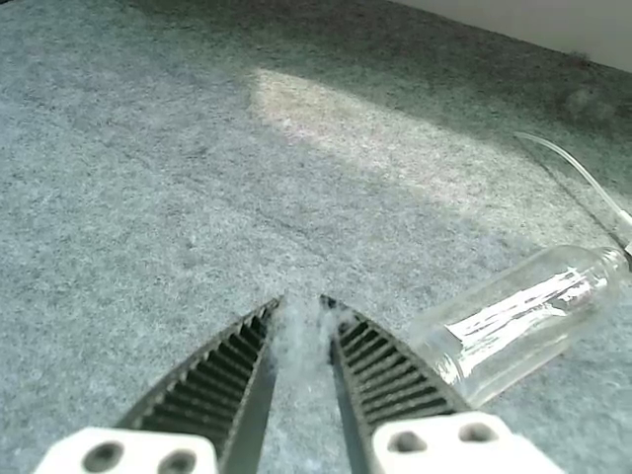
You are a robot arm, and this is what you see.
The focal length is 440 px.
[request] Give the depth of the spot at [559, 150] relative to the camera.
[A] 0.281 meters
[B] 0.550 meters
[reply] A
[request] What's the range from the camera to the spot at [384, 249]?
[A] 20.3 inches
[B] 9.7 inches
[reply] B
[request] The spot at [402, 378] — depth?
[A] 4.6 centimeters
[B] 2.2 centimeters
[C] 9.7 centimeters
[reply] C
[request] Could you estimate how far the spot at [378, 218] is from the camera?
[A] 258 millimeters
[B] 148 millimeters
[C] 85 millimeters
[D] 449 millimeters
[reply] A
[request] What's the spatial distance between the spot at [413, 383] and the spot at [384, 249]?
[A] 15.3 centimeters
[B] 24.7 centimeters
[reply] A
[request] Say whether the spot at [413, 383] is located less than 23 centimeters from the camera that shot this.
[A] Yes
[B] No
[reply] A
